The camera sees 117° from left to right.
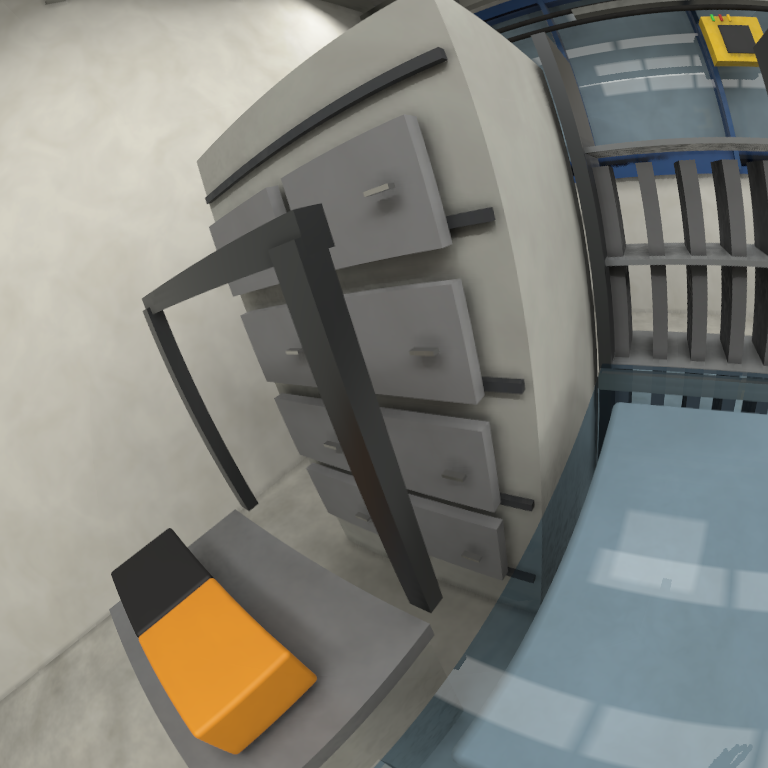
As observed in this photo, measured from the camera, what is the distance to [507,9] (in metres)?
2.233

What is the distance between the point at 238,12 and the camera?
5.484ft

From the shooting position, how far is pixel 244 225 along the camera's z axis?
3.166 ft

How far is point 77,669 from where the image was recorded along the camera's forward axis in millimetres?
1103

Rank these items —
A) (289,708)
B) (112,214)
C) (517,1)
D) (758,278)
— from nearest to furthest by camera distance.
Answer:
1. (289,708)
2. (758,278)
3. (112,214)
4. (517,1)

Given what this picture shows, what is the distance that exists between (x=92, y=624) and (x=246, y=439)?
158.6 cm

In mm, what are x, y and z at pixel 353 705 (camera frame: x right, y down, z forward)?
(-50, 526, 453)

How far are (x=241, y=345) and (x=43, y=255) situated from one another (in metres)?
1.305

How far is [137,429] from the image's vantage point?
170.4 centimetres

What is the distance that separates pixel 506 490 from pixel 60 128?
8.577 feet

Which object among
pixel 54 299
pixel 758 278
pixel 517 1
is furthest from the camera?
pixel 517 1

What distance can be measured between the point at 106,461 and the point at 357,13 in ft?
14.754

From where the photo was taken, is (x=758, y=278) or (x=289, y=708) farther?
(x=758, y=278)

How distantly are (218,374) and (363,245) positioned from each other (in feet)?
5.361

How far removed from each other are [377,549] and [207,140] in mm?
2513

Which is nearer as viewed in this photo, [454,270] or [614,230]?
[454,270]

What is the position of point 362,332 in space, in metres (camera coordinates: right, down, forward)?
(-0.051, -0.122, 0.883)

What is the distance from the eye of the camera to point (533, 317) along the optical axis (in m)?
0.713

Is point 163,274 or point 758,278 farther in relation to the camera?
point 163,274

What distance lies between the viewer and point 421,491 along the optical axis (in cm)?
105.5

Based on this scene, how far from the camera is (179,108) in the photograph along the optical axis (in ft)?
5.279

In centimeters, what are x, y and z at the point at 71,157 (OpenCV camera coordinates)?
(-163.5, -118.5, 121.4)

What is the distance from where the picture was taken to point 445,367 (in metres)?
0.779
